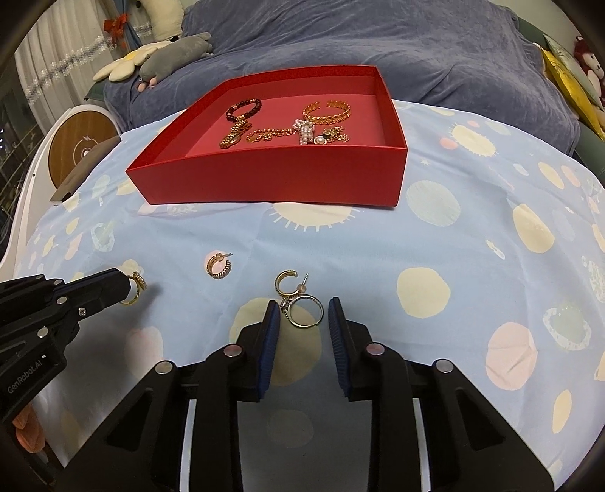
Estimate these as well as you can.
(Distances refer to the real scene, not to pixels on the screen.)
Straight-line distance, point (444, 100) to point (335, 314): 77.7 centimetres.
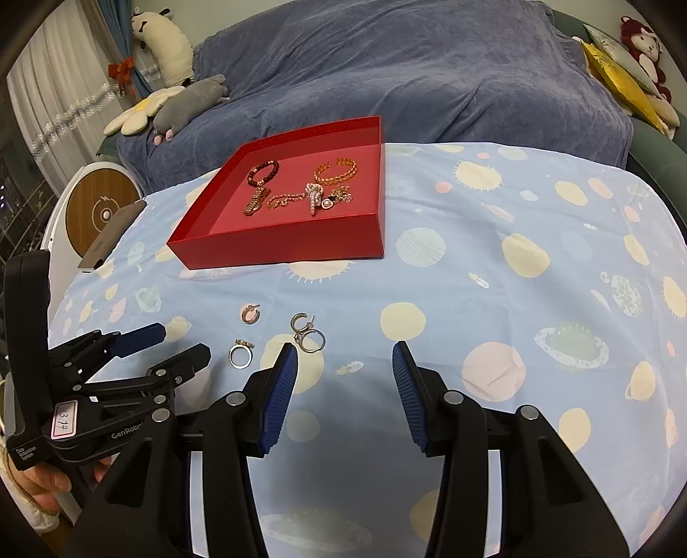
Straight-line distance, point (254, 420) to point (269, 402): 1.0 centimetres.
